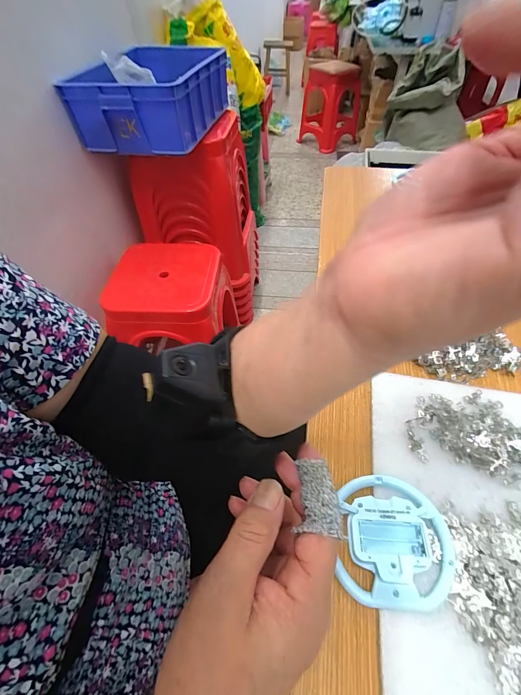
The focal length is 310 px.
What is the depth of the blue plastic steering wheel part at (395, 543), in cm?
26.7
